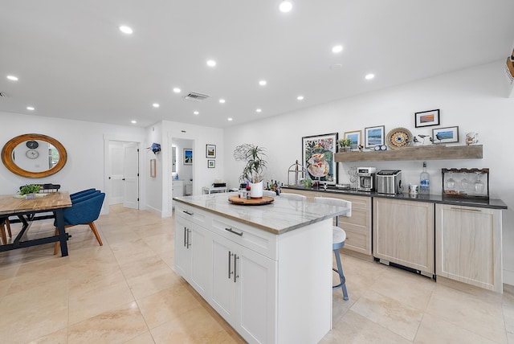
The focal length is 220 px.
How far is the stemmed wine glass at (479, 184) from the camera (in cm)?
259.0
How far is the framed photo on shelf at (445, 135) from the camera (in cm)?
283.6
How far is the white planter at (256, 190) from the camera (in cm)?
230.5
